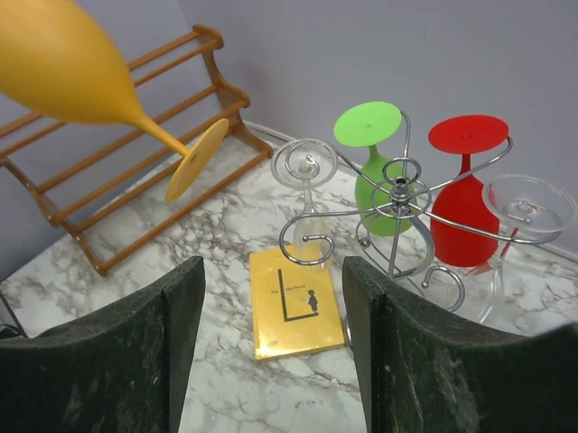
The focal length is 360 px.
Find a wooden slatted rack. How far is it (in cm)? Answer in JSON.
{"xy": [233, 99], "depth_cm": 86.7}
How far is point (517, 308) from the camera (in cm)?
56.7
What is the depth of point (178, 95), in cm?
94.6
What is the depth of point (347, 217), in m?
0.752
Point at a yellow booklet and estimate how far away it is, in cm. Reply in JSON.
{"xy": [295, 313], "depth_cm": 61.5}
